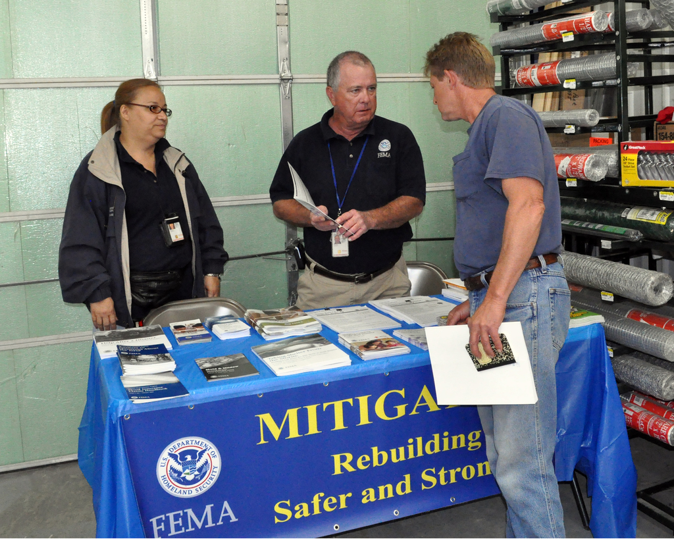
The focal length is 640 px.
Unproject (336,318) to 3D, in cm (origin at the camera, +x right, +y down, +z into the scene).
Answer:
(0, 19, 247)

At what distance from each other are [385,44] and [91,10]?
159cm

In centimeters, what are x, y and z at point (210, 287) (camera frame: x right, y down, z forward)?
(-62, 9, 315)

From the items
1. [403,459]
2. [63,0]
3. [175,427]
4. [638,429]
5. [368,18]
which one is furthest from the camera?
[368,18]

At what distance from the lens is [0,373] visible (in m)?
3.23

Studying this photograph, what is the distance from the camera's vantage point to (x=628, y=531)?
7.39 ft

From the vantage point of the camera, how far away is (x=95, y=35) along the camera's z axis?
317 cm

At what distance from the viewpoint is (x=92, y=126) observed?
325cm

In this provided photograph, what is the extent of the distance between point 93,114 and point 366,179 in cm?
146

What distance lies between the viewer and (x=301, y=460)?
1.98 m

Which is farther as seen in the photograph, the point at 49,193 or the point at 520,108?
the point at 49,193

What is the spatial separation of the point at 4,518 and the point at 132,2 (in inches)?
98.4

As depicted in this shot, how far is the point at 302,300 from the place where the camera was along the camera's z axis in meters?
3.08

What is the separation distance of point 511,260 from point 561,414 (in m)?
0.85

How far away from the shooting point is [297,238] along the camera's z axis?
144 inches

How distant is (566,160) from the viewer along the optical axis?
2.67 metres

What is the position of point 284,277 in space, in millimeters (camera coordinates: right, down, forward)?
(-304, 46, 3713)

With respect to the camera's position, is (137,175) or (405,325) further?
(137,175)

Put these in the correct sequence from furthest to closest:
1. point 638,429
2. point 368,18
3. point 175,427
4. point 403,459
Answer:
point 368,18 > point 638,429 > point 403,459 > point 175,427

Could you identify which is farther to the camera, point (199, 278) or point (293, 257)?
point (293, 257)

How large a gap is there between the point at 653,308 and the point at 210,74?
2.43 meters

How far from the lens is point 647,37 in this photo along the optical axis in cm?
260

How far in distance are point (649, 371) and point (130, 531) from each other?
6.56 ft
